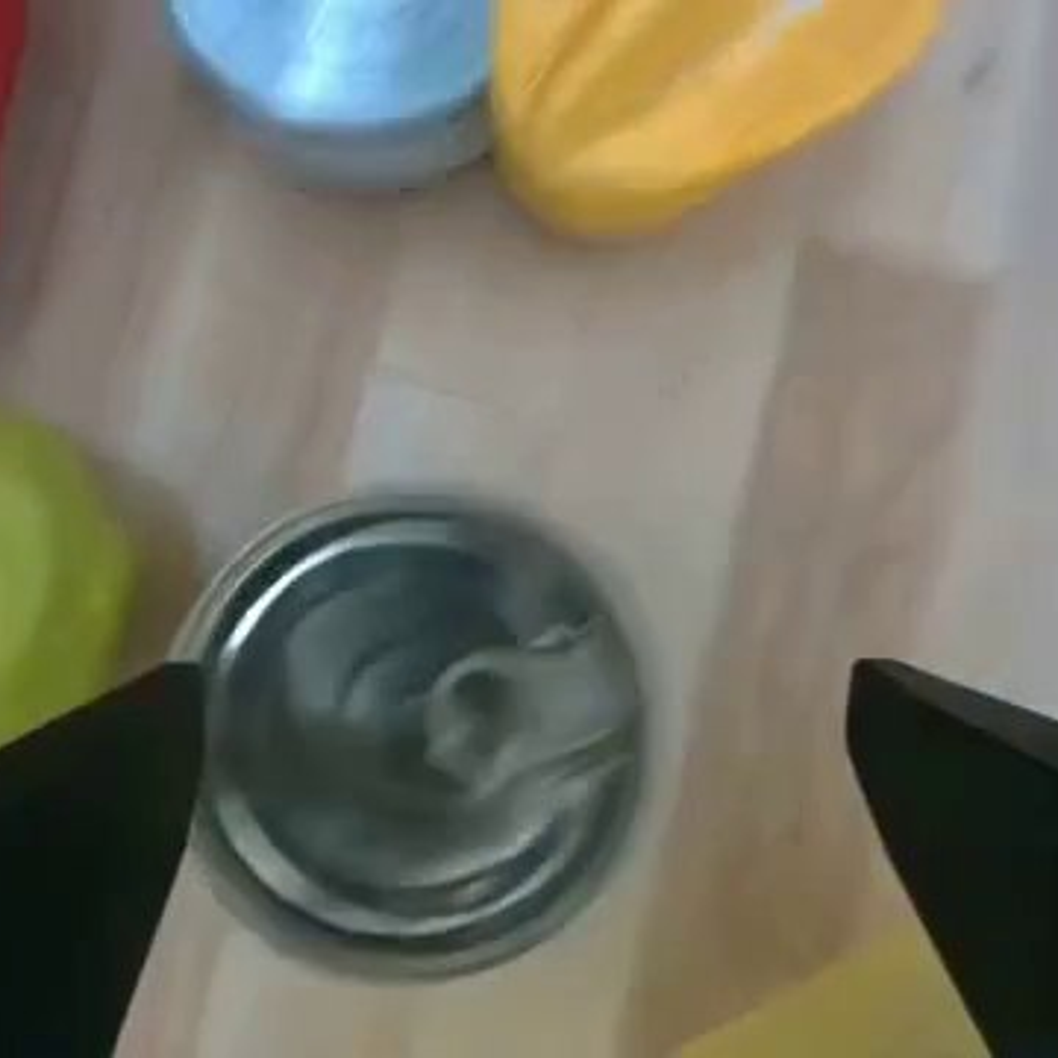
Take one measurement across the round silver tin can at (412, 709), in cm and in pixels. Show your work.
True size ≈ 8.2 cm
Edges: (393, 498), (438, 978)
Apparent size = √((438 − 393)² + (978 − 498)²) = 482 px
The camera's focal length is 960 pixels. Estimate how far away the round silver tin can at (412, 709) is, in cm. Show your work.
Depth = focal length × true size ÷ apparent size = 960 × 8.2 ÷ 482 = 16.3 cm
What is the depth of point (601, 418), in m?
0.212
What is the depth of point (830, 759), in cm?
21.0
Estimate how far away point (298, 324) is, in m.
0.209
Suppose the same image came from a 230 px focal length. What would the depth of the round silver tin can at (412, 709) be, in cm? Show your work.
Depth = focal length × true size ÷ apparent size = 230 × 8.2 ÷ 482 = 3.9 cm
